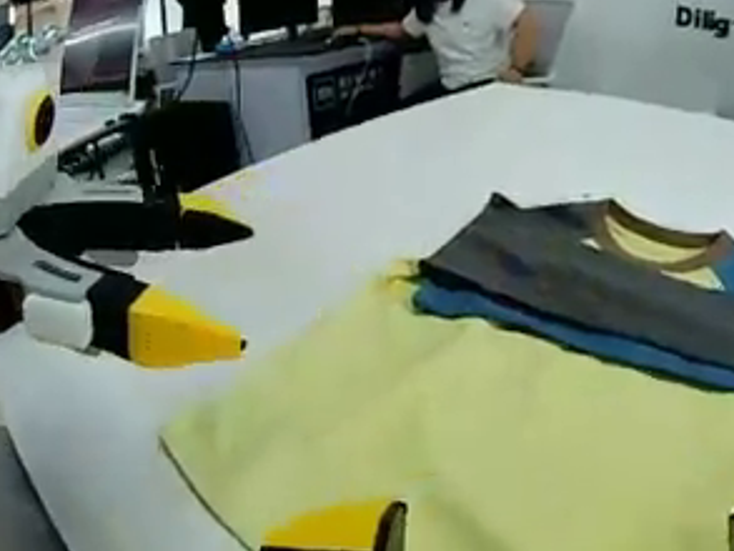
Prompt: Looking at this photo, is pixel (512, 406) farther from the camera than pixel (301, 113)?
Response: no

Prompt: What is the distance between pixel (254, 36) and the shirt at (522, 472), measured point to point in centimetres?
Response: The segment joining pixel (254, 36) and the shirt at (522, 472) has a length of 294.5 centimeters.

Prompt: How much distance separates the camera from the shirt at (522, 472) in centimetres?
Response: The photo places the shirt at (522, 472) at a depth of 25.7 centimeters.

Prompt: Determine whether pixel (607, 8) is positioned at a distance of less than 100 centimeters from the camera.
Response: no

